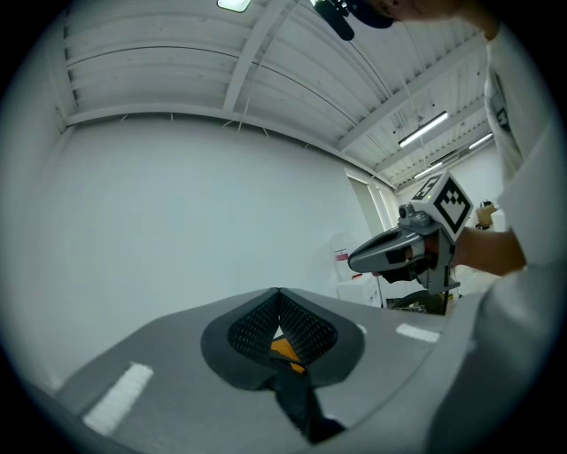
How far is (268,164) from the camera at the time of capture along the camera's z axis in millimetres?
1348

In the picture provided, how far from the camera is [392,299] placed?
1.521m

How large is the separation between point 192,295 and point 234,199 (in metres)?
0.735

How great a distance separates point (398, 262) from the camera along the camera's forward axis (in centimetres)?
14.9

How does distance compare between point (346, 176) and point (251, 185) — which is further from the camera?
point (346, 176)

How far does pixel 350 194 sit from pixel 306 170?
3.120 ft

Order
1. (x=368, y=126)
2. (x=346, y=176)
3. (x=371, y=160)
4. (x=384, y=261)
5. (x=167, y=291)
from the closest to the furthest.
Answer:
(x=384, y=261) < (x=167, y=291) < (x=368, y=126) < (x=346, y=176) < (x=371, y=160)

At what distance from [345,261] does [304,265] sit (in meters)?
0.394

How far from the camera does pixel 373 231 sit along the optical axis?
2.382m

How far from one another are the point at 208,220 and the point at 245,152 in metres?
0.813

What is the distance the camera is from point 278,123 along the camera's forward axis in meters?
1.386

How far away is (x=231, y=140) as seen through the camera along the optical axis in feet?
3.978

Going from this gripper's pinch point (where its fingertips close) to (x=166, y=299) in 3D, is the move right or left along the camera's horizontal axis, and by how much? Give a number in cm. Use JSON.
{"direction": "left", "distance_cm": 66.7}

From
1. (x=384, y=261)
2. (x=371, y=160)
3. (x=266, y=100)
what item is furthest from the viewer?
(x=371, y=160)

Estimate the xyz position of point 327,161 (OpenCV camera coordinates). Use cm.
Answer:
(76.6, -107.4, 208.0)

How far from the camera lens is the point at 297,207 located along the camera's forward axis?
1333mm

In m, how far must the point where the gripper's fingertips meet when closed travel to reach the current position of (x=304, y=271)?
1.075

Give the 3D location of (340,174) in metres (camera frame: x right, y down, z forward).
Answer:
(1.032, -0.900, 2.169)

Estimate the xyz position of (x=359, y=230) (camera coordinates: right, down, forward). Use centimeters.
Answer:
(114.3, 8.6, 182.4)

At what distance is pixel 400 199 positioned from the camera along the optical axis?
14.436 feet

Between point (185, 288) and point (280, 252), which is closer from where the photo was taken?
point (185, 288)

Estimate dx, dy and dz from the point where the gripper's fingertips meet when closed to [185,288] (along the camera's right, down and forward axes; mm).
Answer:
(-579, 323, 540)

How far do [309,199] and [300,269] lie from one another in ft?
2.571

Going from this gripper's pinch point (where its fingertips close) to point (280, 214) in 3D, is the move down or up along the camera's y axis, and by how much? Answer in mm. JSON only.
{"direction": "up", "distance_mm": 153}

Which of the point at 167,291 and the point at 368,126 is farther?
the point at 368,126

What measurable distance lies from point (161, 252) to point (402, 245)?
102.9 centimetres

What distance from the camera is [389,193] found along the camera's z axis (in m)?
4.065
